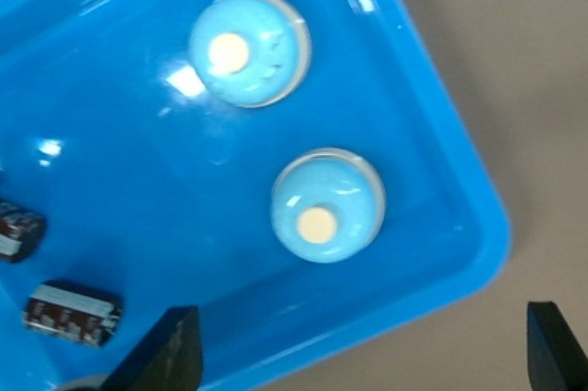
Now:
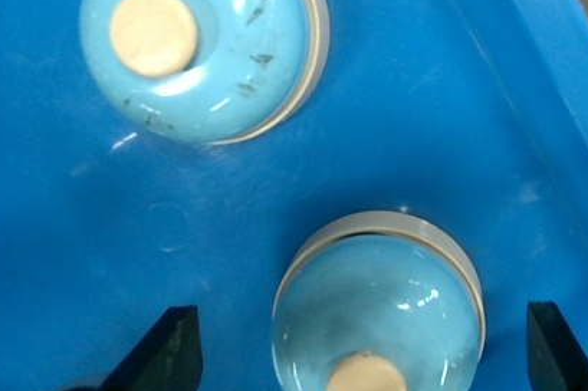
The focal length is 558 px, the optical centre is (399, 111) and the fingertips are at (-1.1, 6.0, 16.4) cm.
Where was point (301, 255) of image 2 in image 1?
[290, 166]
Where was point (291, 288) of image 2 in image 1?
[283, 179]
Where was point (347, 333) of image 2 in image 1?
[309, 198]
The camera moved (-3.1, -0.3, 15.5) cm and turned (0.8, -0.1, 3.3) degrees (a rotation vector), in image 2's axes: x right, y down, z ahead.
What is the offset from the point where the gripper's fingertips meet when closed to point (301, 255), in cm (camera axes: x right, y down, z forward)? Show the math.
Same point in image 1: (290, 166)
Lens distortion: small
Without the rotation = (290, 166) rotated by (-0.8, 0.1, -3.3) degrees = (294, 180)
Shift in y = 180 - 255 = -75 px
Pixels from centre = 180 - 111 = 69 px
Depth = (focal length * move down - pixels from centre * move ahead) / shift = (558 * (-0.3) - 69 * 15.5) / (-75) = (-167.4 - 1069.5) / (-75) = -1236.9 / (-75) = 16.5 cm
Right of the camera = (x - centre x) * depth / focal length = (301 - 399) * 16.5 / 558 = -2.9 cm
Down from the camera = (y - centre y) * depth / focal length = (255 - 111) * 16.5 / 558 = 4.3 cm
From the fingertips = (right, down, depth) - fingertips = (-2.9, 4.3, 16.5) - (-1.1, 6.0, 16.4) = (-1.8, -1.7, 0.1) cm
Between the fingers? maybe
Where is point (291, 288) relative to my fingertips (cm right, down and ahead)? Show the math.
Same point in image 1: (283, 179)
Lens distortion: small
Without the rotation = (283, 179) rotated by (-0.8, 0.1, -3.3) degrees = (288, 193)
Shift in y = 193 - 288 = -95 px
Pixels from centre = 193 - 111 = 82 px
Depth = (focal length * move down - pixels from centre * move ahead) / shift = (558 * (-0.3) - 82 * 15.5) / (-95) = (-167.4 - 1271) / (-95) = -1438.4 / (-95) = 15.1 cm
Right of the camera = (x - centre x) * depth / focal length = (291 - 399) * 15.1 / 558 = -2.9 cm
Down from the camera = (y - centre y) * depth / focal length = (288 - 111) * 15.1 / 558 = 4.8 cm
From the fingertips = (right, down, depth) - fingertips = (-2.9, 4.8, 15.1) - (-1.1, 6.0, 16.4) = (-1.8, -1.2, -1.3) cm
Between the fingers? maybe
